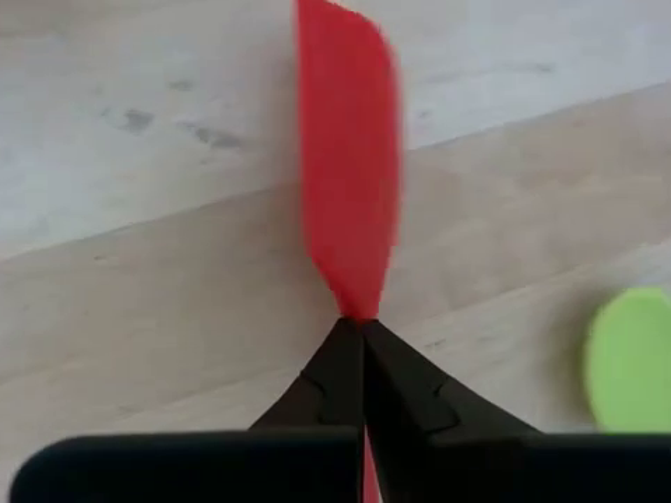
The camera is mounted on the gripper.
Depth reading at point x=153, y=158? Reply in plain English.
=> In this image, the depth of point x=153, y=158 is roughly 9.9 centimetres.
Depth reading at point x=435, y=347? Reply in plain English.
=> In this image, the depth of point x=435, y=347 is roughly 12.6 centimetres.
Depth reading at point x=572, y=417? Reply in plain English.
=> In this image, the depth of point x=572, y=417 is roughly 14.6 centimetres.
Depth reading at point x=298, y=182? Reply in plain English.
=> In this image, the depth of point x=298, y=182 is roughly 11.0 centimetres.
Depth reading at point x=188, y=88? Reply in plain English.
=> In this image, the depth of point x=188, y=88 is roughly 9.9 centimetres.
